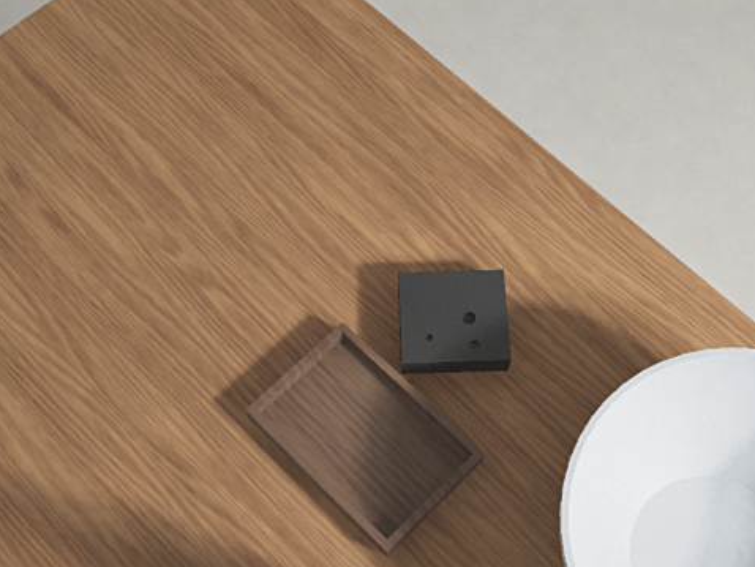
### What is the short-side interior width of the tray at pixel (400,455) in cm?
around 9.2 centimeters

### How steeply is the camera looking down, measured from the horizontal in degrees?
around 64°

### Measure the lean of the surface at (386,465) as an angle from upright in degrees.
around 90°

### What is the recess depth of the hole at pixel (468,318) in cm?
around 0.6 centimeters

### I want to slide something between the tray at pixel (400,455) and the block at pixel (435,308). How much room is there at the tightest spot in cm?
around 0.6 centimeters

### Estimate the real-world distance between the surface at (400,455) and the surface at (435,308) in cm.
around 12.0 centimeters

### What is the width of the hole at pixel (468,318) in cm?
around 1.1 centimeters

